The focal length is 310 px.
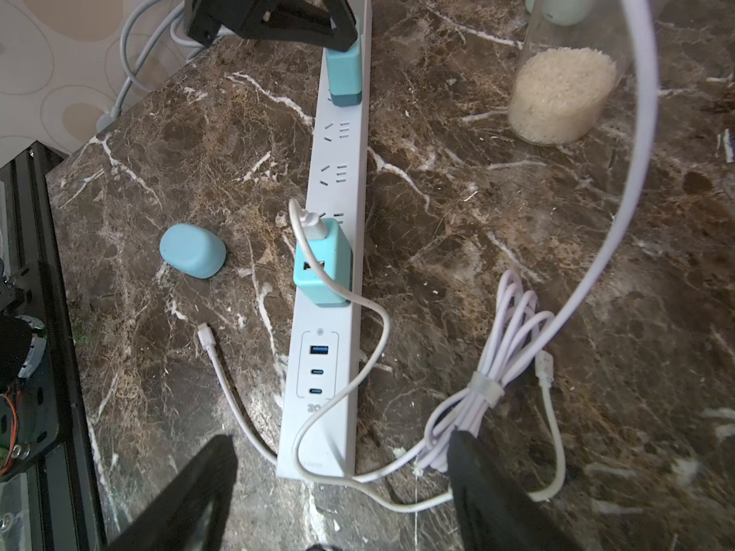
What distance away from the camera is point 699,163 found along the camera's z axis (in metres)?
0.233

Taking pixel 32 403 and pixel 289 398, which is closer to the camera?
pixel 289 398

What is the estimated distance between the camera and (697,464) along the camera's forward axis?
0.180 metres

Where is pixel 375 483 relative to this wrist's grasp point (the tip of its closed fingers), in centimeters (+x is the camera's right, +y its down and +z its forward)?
(1.2, 7.4, 10.5)

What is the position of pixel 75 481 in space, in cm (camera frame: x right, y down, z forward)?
(-24.0, 15.7, 23.2)

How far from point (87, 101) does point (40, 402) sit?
1.299 ft

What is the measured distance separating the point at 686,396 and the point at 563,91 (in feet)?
0.610

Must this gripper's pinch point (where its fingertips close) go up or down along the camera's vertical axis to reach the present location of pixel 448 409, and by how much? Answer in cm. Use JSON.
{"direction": "down", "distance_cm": 3.0}

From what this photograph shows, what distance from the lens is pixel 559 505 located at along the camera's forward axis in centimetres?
18.3

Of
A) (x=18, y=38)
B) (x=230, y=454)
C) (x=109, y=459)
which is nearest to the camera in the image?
(x=230, y=454)

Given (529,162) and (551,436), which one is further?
(529,162)

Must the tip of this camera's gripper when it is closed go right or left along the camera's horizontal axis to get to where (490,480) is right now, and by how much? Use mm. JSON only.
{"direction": "right", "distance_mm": 36}

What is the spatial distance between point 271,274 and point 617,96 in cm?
31.0

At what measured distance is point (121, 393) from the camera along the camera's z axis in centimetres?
25.1

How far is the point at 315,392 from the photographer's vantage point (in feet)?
0.630

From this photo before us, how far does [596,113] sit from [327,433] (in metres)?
0.278

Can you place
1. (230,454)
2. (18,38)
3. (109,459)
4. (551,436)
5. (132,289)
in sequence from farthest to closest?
1. (18,38)
2. (132,289)
3. (109,459)
4. (551,436)
5. (230,454)

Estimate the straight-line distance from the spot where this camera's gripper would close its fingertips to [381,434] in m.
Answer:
0.124

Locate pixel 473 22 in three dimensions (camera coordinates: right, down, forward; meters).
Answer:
(0.104, -0.237, 0.318)

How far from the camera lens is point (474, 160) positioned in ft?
0.871

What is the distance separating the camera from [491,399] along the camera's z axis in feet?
0.584

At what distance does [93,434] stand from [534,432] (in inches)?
13.37

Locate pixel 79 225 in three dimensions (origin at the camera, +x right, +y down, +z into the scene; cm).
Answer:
(-33.9, -5.5, 33.2)

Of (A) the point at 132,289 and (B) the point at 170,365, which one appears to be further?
(A) the point at 132,289

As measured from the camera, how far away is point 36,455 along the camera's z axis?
0.773 feet

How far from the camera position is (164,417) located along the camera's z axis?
23.7cm

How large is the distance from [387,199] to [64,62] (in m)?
0.475
